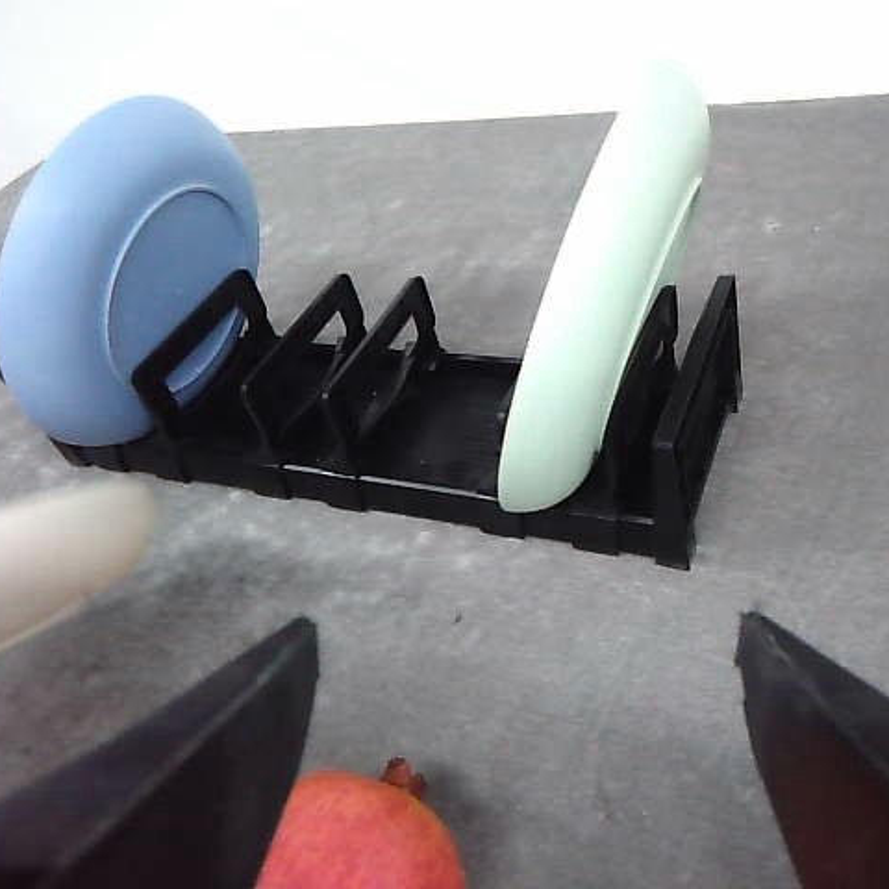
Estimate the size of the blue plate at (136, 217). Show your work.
True size ≈ 17.6 cm
Opposite edges: (21, 406), (213, 124)
Apparent size = √((213 - 21)² + (406 - 124)²) = 341 px
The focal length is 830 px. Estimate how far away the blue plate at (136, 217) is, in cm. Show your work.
Depth = focal length · true size / apparent size = 830 · 17.6 / 341 = 42.8 cm
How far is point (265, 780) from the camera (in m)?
0.104
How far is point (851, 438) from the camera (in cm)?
40.7
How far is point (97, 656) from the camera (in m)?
0.409
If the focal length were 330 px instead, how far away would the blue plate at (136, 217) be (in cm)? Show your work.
Depth = focal length · true size / apparent size = 330 · 17.6 / 341 = 17.0 cm
